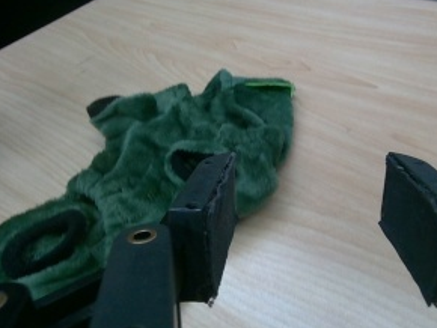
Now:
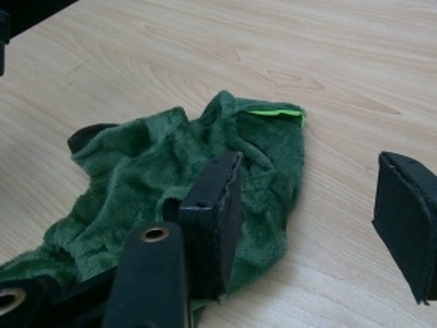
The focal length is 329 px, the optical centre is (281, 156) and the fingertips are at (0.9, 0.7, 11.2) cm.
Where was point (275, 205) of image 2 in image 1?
[267, 149]
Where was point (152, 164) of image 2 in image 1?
[161, 127]
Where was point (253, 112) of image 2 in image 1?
[249, 84]
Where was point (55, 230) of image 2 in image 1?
[76, 179]
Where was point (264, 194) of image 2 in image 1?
[258, 144]
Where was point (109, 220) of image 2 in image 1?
[124, 169]
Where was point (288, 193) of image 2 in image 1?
[279, 143]
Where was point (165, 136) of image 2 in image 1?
[171, 106]
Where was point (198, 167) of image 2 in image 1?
[200, 130]
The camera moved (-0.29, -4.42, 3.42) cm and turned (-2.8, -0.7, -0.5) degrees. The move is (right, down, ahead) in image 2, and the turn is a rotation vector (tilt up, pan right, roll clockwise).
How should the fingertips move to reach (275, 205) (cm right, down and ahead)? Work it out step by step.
Same point in image 1: (267, 149)
Lens distortion: small
Without the rotation = (267, 149) rotated by (2.8, 0.7, 0.5) degrees = (271, 133)
Parallax in y = 133 - 205 = -72 px
Pixels from centre = 133 - 156 = -23 px
Depth = (focal length * move down - pixels from centre * move ahead) / parallax = (329 * (-4.42) - (-23) * 3.42) / (-72) = (-1454.18 - (-78.66)) / (-72) = -1375.52 / (-72) = 19.1 cm
Right of the camera = (x - centre x) * depth / focal length = (275 - 281) * 19.1 / 329 = -0.3 cm
Down from the camera = (y - centre y) * depth / focal length = (205 - 156) * 19.1 / 329 = 2.8 cm
Offset = (right, down, depth) - fingertips = (-0.3, 2.8, 19.1) - (0.9, 0.7, 11.2) = (-1.2, 2.1, 7.9) cm
Between the fingers? no
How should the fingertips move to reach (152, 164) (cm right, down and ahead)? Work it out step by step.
Same point in image 1: (161, 127)
Lens distortion: small
Without the rotation = (161, 127) rotated by (2.8, 0.7, 0.5) degrees = (165, 110)
Parallax in y = 110 - 164 = -54 px
Pixels from centre = 110 - 156 = -46 px
Depth = (focal length * move down - pixels from centre * move ahead) / parallax = (329 * (-4.42) - (-46) * 3.42) / (-54) = (-1454.18 - (-157.32)) / (-54) = -1296.86 / (-54) = 24.0 cm
Right of the camera = (x - centre x) * depth / focal length = (152 - 281) * 24.0 / 329 = -9.4 cm
Down from the camera = (y - centre y) * depth / focal length = (164 - 156) * 24.0 / 329 = 0.6 cm
Offset = (right, down, depth) - fingertips = (-9.4, 0.6, 24.0) - (0.9, 0.7, 11.2) = (-10.3, -0.1, 12.8) cm
Between the fingers? no
